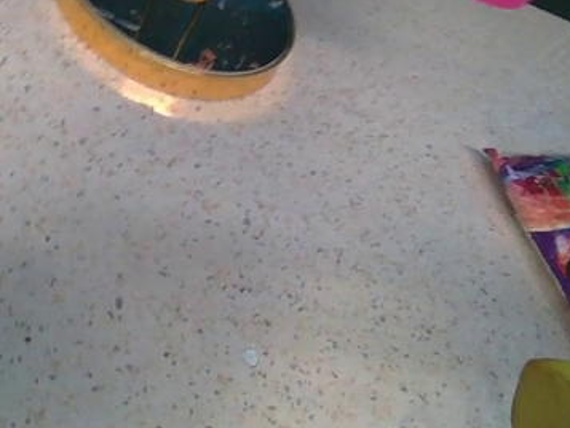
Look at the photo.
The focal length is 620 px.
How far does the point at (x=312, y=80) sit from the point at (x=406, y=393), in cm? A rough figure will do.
20 centimeters
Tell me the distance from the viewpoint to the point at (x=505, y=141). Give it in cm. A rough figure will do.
49 centimeters
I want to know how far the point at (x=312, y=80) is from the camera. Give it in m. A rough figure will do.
0.41 meters
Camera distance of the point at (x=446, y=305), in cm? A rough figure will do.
36 centimeters
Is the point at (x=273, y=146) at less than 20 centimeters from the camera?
no
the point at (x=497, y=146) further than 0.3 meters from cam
yes
